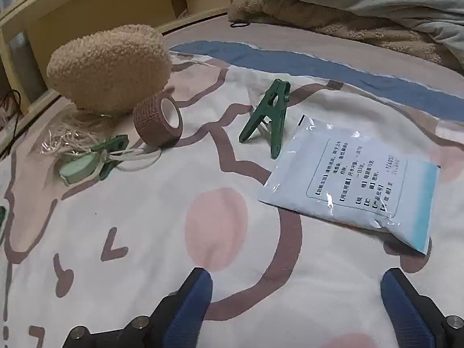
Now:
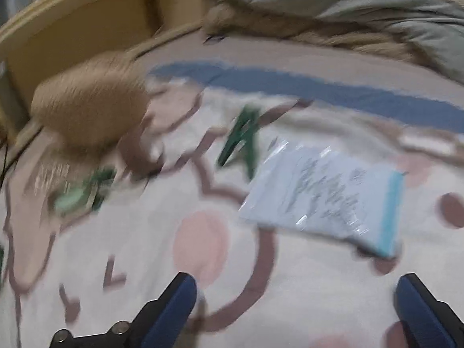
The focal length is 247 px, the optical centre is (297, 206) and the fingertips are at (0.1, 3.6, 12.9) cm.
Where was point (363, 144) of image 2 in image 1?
[396, 132]
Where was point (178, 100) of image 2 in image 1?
[202, 74]
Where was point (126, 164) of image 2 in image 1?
[139, 135]
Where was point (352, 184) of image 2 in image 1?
[385, 172]
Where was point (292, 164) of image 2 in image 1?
[320, 146]
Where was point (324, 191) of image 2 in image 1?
[355, 177]
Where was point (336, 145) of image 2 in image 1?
[369, 130]
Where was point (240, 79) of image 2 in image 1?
[266, 60]
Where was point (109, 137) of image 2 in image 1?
[126, 105]
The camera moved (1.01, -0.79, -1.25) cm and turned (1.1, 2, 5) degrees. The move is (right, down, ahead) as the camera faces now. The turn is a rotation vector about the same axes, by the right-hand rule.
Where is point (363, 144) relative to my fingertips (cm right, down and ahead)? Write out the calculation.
In image 1: (396, 132)
Lens distortion: too large to triangulate
Depth ≈ 16.7 cm
Right of the camera ≈ 4.6 cm
Down from the camera ≈ -4.4 cm
From the fingertips = (right, down, depth) − fingertips = (4.6, -4.4, 16.7) − (0.1, 3.6, 12.9) = (4.5, -8.0, 3.8) cm
Would the fingertips close on that exact spot? no
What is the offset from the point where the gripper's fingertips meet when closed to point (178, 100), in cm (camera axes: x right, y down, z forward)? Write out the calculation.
In image 1: (202, 74)
Lens distortion: too large to triangulate
Depth ≈ 24.5 cm
Right of the camera ≈ -14.0 cm
Down from the camera ≈ -12.4 cm
From the fingertips = (right, down, depth) − fingertips = (-14.0, -12.4, 24.5) − (0.1, 3.6, 12.9) = (-14.1, -16.0, 11.6) cm
Would the fingertips close on that exact spot? no
